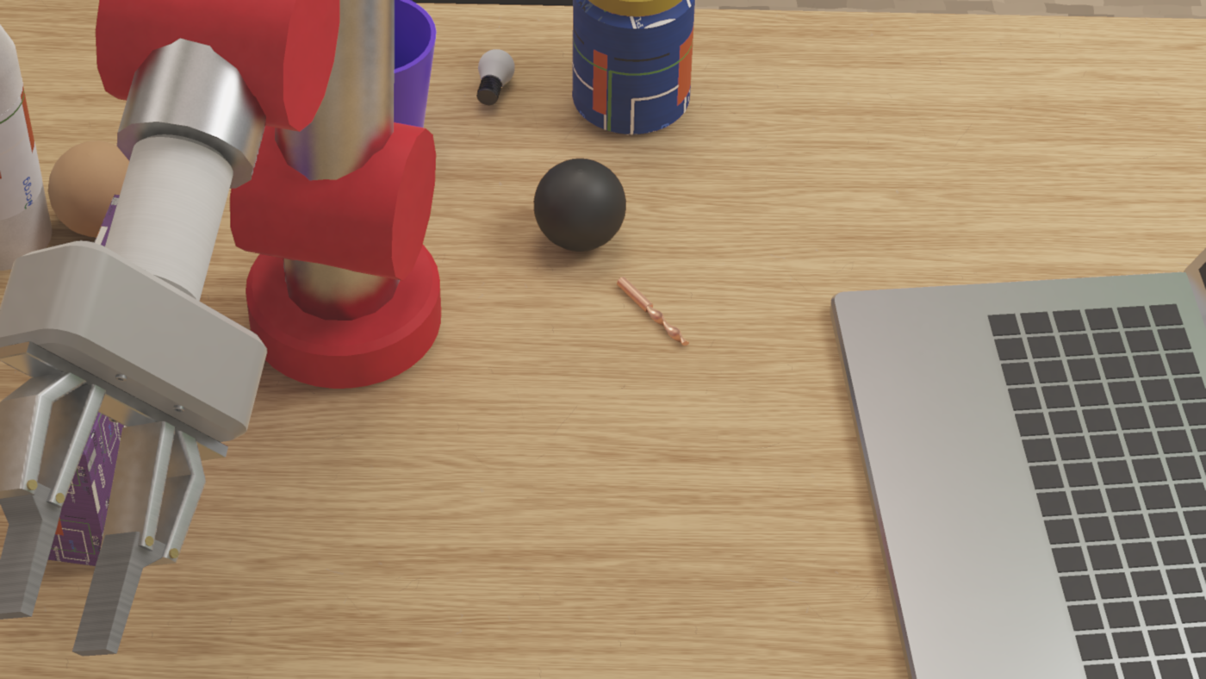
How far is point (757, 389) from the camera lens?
1.43 metres

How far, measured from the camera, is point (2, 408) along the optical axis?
3.561ft

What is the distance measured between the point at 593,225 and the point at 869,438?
0.21 meters

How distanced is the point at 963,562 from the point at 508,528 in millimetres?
243

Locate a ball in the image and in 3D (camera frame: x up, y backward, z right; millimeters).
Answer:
(580, 204), at (78, -1467, -13)

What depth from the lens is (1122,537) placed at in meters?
1.35

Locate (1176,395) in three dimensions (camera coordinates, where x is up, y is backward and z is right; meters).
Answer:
(-0.032, -1.418, 0.321)

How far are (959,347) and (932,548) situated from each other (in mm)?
148

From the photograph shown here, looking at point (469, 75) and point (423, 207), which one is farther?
point (469, 75)

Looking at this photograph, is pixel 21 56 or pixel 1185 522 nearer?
pixel 1185 522

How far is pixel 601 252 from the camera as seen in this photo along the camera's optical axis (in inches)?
59.30

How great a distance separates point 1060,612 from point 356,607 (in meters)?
0.37

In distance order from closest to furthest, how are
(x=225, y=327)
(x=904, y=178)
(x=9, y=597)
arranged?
1. (x=9, y=597)
2. (x=225, y=327)
3. (x=904, y=178)

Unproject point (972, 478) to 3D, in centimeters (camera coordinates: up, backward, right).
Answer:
(-7.6, -137.5, 20.1)

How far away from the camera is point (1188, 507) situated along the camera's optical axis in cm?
136.3

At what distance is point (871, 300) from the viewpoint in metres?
1.47

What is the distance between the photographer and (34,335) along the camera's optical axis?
3.538ft

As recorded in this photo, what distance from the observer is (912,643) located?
129.9cm
